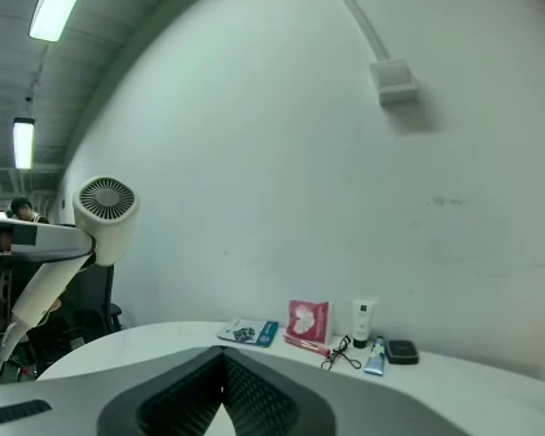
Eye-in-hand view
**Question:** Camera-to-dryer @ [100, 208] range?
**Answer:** 0.146 meters.

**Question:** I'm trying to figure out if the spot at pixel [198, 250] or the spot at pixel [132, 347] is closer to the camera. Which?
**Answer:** The nearer one is the spot at pixel [132, 347].

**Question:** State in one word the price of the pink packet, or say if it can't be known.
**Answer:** Unknown

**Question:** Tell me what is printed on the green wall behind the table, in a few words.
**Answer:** The wall is white and looks plain.

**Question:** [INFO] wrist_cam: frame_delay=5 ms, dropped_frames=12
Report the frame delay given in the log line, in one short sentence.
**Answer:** The frame delay is 5 ms.

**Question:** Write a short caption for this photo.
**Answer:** Hair dryer and toiletries by a white table

